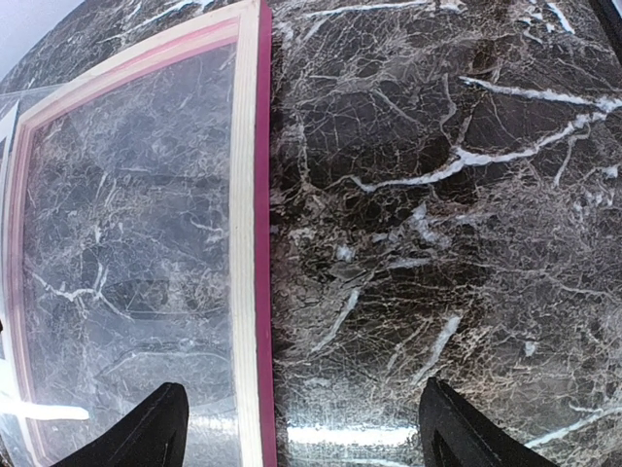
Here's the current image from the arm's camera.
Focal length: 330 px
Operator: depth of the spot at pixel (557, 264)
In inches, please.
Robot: 5.3 in or so.
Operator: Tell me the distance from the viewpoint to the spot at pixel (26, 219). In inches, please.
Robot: About 11.2 in from the camera.
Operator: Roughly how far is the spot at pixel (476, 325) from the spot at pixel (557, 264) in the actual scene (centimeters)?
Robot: 5.3 cm or so.
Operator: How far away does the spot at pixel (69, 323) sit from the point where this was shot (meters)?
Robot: I'd estimate 0.244 m.
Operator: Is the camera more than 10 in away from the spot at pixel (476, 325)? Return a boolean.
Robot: false
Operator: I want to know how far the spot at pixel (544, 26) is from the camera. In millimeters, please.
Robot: The spot at pixel (544, 26) sits about 138 mm away.
